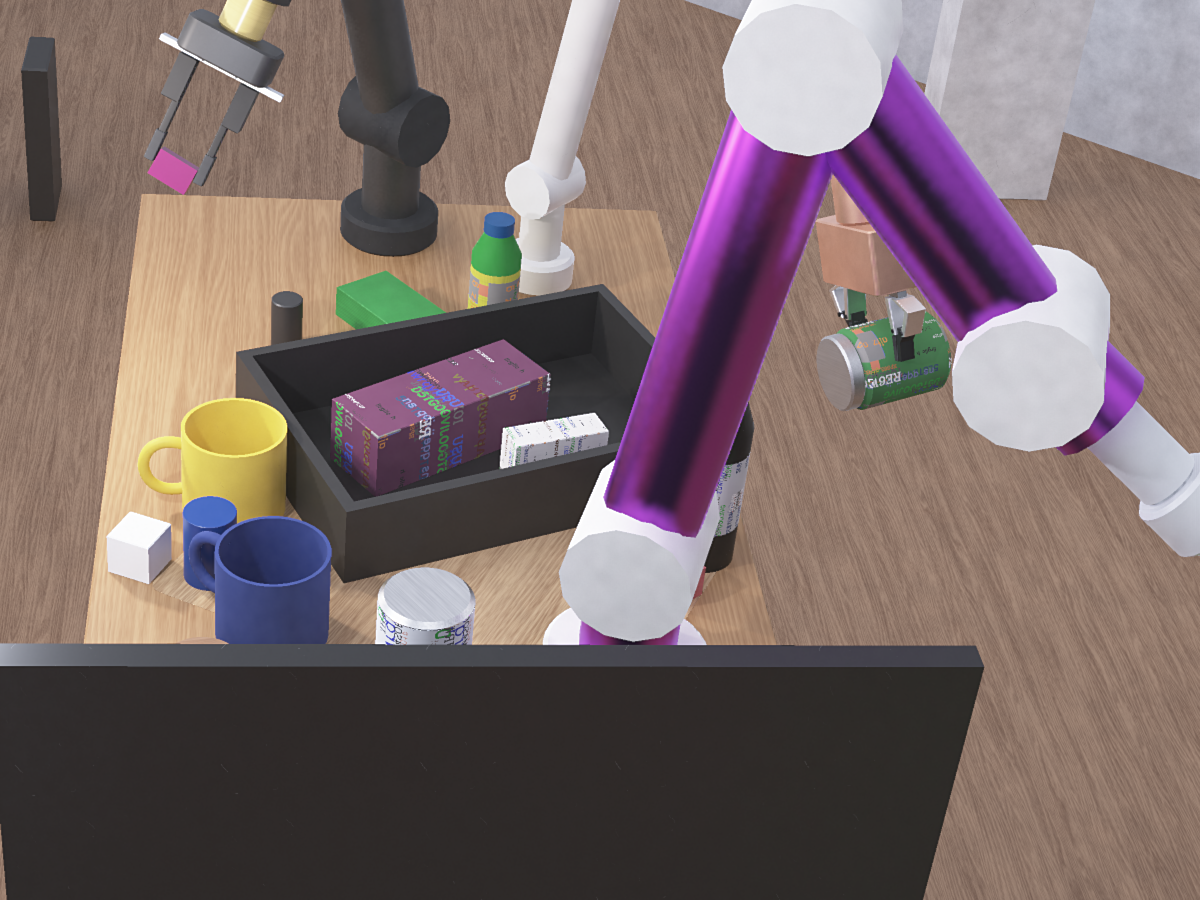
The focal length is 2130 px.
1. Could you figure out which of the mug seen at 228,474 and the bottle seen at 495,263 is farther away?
the bottle
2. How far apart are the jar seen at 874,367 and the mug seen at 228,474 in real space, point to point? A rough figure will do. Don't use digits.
two feet
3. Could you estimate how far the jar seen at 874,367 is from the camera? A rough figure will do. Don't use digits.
six feet
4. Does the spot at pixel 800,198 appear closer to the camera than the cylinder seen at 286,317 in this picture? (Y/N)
Y
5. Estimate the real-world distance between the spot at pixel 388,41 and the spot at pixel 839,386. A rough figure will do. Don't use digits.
two feet
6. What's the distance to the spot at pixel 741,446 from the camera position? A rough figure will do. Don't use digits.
six feet
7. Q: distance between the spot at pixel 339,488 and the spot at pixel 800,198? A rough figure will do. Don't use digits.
two feet
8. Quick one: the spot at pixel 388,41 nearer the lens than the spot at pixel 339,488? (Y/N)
N
